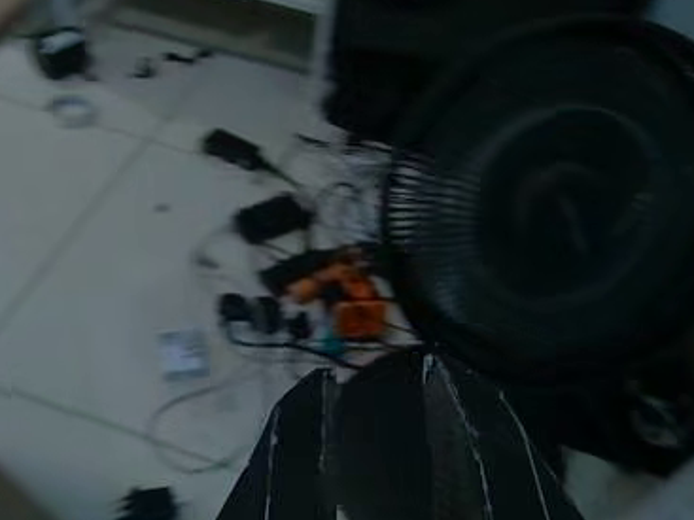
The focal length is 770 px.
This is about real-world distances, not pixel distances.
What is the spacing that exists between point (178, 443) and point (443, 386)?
0.950m

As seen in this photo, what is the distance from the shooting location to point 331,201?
4.423 ft

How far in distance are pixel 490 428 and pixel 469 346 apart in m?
0.616

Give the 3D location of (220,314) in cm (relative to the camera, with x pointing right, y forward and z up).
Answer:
(-18.8, 113.3, -8.2)

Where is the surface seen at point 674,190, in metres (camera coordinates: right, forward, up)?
(0.278, 0.669, 0.059)

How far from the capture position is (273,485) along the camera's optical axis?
80 mm

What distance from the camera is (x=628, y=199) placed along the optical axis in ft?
2.209

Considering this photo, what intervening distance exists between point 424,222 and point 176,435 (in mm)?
514

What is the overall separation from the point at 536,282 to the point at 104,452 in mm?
594

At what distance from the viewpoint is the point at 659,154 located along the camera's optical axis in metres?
0.656

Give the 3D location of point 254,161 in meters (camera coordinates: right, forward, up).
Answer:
(-0.166, 1.380, 0.174)

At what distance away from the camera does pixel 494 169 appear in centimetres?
65.4

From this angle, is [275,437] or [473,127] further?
[473,127]

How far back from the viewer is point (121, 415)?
101.1 cm

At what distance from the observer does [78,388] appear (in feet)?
3.385

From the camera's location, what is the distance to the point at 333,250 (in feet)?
3.992

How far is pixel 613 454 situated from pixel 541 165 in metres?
0.526

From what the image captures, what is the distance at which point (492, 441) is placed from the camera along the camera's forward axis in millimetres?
84

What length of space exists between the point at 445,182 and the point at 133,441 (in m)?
0.575

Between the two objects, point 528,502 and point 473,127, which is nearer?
point 528,502
